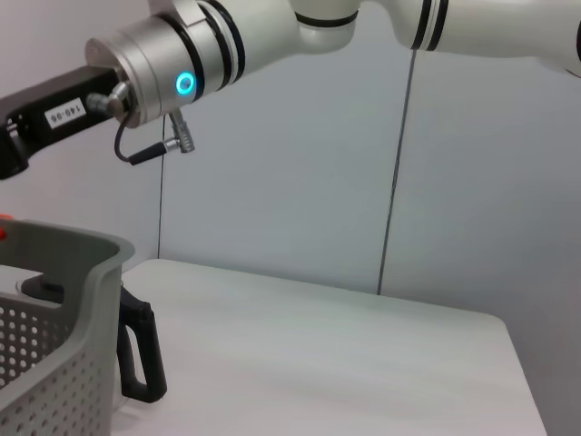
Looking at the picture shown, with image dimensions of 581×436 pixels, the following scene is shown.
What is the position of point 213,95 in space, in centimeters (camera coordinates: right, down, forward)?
(-11.0, -19.7, 86.4)

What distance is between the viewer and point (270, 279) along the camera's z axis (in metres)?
0.890

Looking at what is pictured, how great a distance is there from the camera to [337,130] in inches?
33.10

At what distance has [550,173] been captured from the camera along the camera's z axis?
799 millimetres

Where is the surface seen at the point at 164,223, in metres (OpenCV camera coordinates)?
(-0.200, 0.004, 0.925)

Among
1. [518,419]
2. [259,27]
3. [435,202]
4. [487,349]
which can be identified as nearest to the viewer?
[259,27]

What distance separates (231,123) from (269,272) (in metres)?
0.249

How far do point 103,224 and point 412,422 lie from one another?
0.484 m

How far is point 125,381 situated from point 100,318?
0.180 m

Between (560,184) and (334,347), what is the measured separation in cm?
41.1

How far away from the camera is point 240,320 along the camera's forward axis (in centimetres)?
73.0

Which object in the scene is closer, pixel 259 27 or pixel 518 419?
pixel 259 27

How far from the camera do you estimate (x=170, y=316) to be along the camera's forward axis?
2.367ft

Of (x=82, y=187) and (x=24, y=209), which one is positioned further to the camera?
(x=82, y=187)

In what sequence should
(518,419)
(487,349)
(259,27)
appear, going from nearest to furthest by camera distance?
(259,27) → (518,419) → (487,349)

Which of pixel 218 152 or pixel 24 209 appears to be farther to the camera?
pixel 218 152

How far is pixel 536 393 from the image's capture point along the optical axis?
87.2cm

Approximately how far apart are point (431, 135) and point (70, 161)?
0.501 metres

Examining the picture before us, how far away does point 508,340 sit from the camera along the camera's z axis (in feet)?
2.484

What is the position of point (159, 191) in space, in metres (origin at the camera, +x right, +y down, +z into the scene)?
(-0.207, -0.051, 0.916)

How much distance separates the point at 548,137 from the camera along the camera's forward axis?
789 mm

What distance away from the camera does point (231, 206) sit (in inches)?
35.39

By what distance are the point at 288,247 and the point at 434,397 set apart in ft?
1.212
